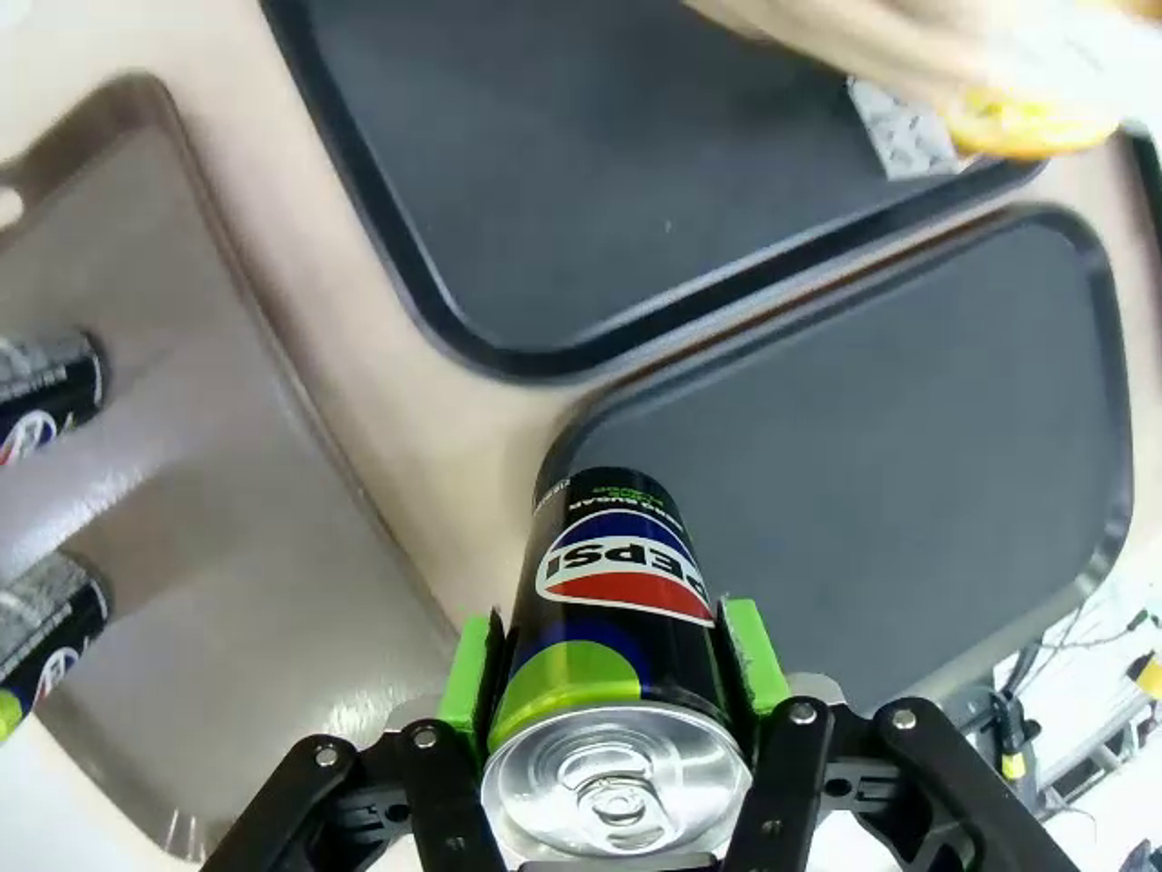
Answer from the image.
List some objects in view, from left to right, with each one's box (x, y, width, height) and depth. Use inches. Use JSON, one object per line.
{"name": "black tray", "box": [263, 0, 772, 380], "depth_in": 9.6}
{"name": "black tray", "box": [537, 209, 594, 499], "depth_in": 12.2}
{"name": "yellow object", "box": [940, 89, 178, 71], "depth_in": 7.4}
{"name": "yellow object", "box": [1000, 754, 28, 27], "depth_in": 23.5}

